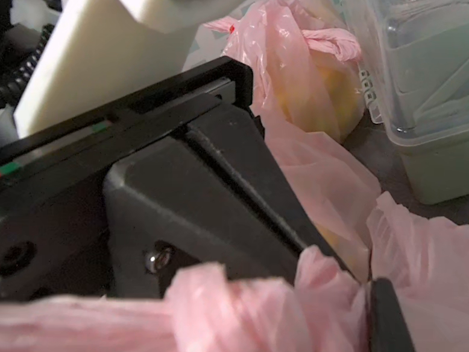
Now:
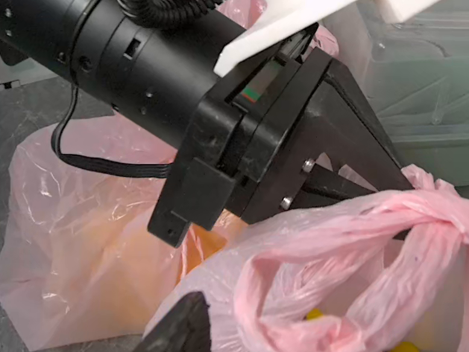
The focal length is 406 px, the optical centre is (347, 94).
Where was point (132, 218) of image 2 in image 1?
hidden
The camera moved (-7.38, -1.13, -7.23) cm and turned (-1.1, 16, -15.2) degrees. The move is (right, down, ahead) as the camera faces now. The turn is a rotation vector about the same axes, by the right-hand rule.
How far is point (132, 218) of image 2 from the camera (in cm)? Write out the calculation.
In image 1: hidden, so can't triangulate
Estimated depth ≈ 30.5 cm
